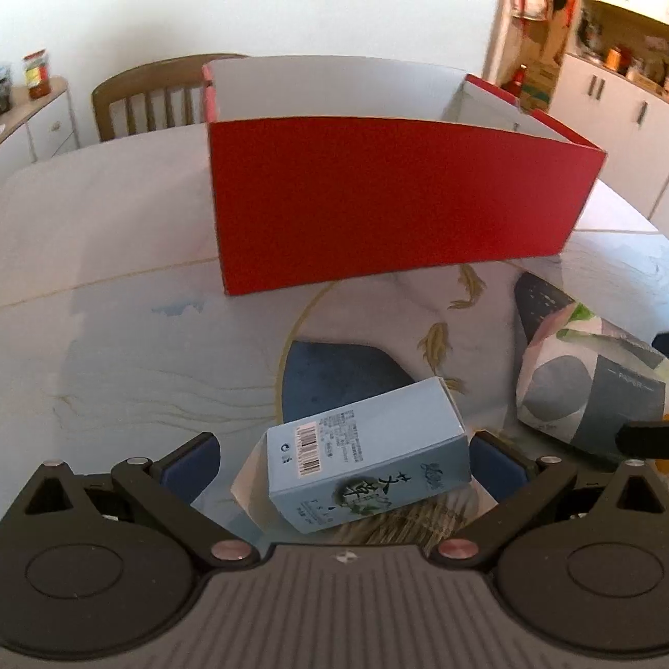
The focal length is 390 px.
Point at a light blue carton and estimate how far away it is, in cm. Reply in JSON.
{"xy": [385, 452], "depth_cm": 11.8}
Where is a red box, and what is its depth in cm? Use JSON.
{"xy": [347, 166], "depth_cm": 18.0}
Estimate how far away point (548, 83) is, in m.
1.878
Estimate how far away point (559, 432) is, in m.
0.169
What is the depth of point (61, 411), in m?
0.164
